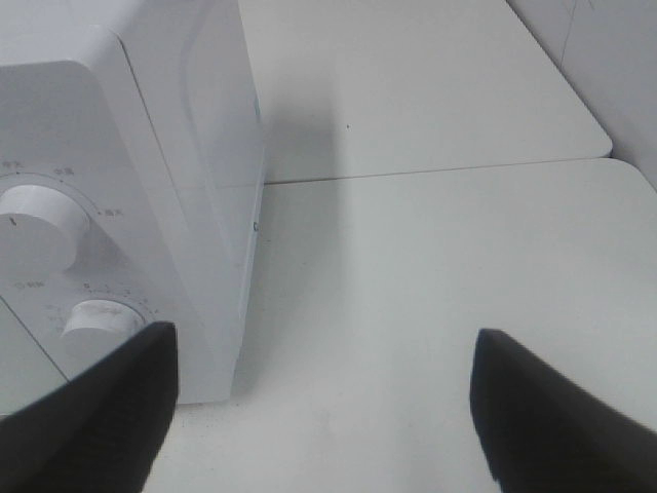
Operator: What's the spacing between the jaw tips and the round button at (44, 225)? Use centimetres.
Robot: I'd put it at 14.3 centimetres.
